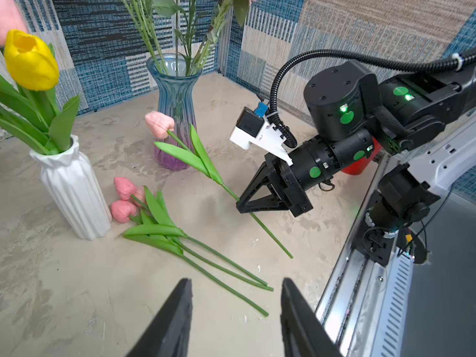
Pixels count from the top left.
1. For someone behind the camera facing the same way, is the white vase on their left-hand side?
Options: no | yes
yes
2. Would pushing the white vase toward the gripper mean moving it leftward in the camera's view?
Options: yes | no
no
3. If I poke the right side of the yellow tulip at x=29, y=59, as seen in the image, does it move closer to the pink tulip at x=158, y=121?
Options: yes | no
no
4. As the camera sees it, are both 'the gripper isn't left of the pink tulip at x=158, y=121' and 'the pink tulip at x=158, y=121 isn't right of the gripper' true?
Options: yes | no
yes
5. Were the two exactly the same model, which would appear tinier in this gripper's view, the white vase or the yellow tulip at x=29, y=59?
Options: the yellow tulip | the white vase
the white vase
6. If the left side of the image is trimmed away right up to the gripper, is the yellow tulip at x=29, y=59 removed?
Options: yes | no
yes
